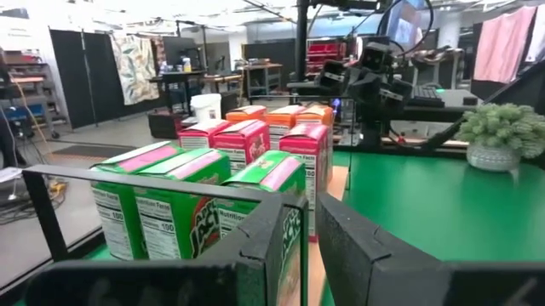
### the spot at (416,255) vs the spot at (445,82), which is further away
the spot at (445,82)

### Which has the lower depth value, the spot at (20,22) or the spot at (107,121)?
the spot at (20,22)

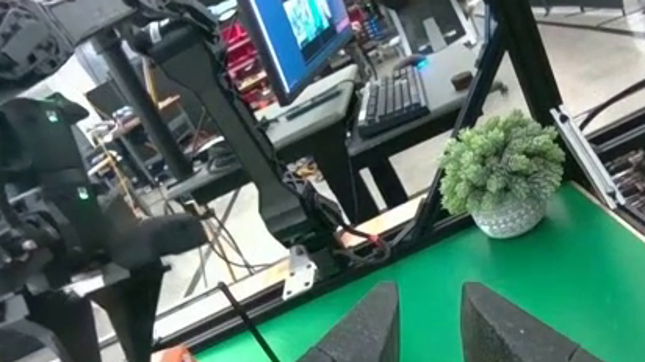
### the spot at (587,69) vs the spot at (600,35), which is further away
the spot at (600,35)

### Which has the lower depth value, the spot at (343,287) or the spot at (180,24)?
the spot at (180,24)

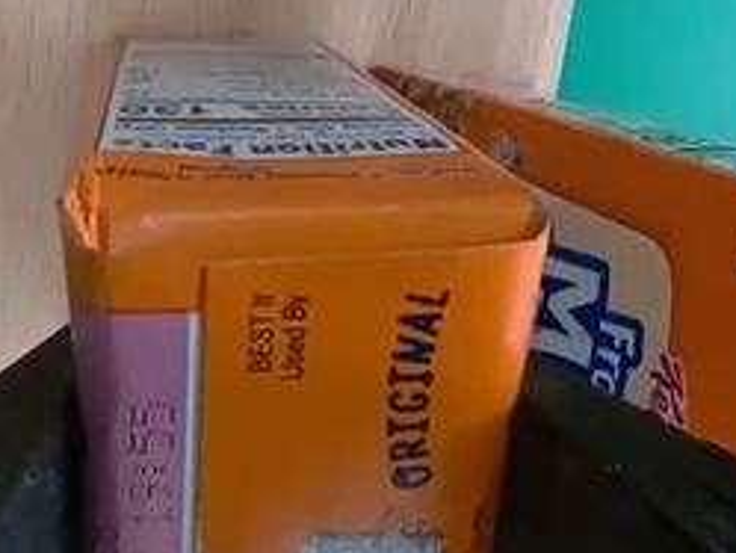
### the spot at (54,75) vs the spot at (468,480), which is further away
the spot at (54,75)

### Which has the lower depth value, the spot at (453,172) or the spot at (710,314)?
the spot at (453,172)

